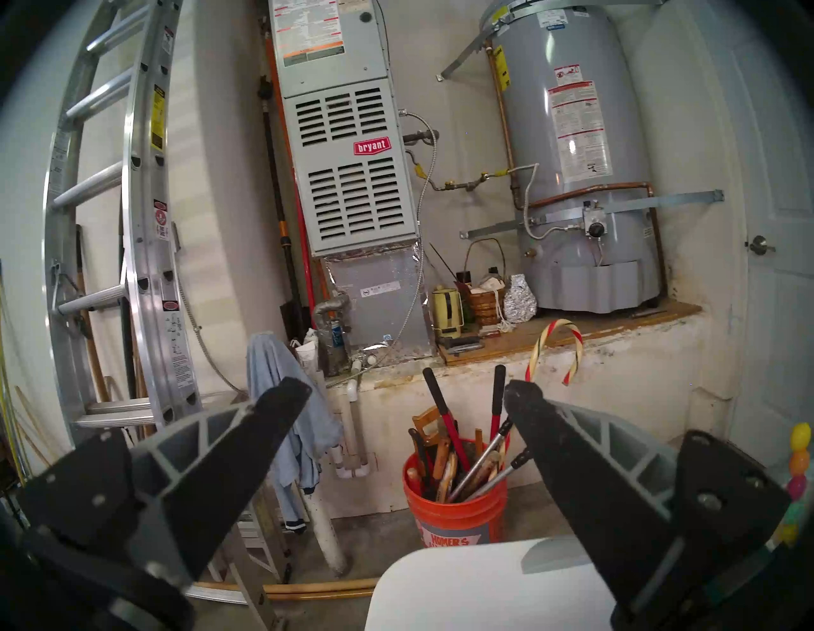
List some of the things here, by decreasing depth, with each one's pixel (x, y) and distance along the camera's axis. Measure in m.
- crumpled aluminum foil: [520, 305]; 1.384 m
- wicker basket: [483, 305]; 1.342 m
- yellow container: [448, 314]; 1.216 m
- gray water heater: [568, 95]; 1.058 m
- blue cloth: [316, 429]; 0.806 m
- orange bucket: [479, 520]; 0.791 m

